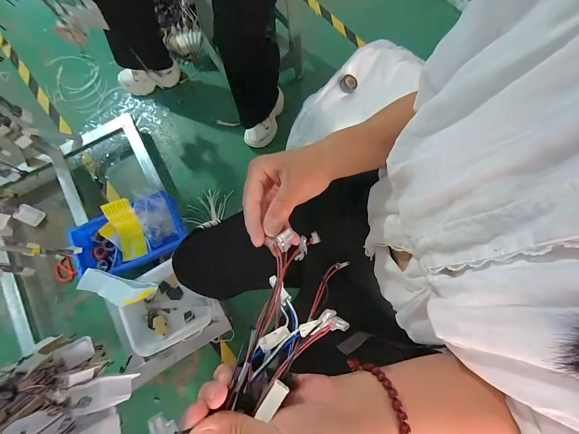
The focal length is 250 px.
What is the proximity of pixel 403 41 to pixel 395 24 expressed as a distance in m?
0.138

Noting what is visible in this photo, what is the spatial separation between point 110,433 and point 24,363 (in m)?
0.462

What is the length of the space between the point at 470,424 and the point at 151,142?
1271mm

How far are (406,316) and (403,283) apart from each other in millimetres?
39

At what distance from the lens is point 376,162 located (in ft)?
1.094

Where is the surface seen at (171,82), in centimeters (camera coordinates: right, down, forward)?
(-54.8, -62.3, 117.8)

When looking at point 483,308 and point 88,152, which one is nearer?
point 483,308

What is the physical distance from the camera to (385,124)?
31.8 centimetres

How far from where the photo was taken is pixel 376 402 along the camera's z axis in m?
0.198

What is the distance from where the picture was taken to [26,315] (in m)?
0.923

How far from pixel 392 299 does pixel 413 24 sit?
70.42 inches

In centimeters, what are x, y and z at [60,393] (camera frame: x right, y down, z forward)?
(-52.2, 40.2, 58.0)

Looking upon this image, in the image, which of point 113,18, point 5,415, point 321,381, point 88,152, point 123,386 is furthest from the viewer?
point 88,152

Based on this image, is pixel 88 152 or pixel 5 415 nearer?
pixel 5 415

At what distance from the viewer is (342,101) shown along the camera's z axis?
0.822 m

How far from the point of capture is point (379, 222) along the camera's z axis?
1.126 feet

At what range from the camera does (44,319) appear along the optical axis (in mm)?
947

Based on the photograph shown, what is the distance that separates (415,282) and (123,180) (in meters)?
1.190

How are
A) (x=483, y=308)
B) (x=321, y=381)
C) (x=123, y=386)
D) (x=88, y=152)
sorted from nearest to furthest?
(x=483, y=308) < (x=321, y=381) < (x=123, y=386) < (x=88, y=152)

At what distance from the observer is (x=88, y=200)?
3.569 ft

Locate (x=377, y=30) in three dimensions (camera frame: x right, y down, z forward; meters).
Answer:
(0.508, -1.083, 1.473)

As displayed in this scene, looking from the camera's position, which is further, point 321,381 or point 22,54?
point 22,54

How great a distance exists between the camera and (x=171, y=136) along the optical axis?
112.3cm
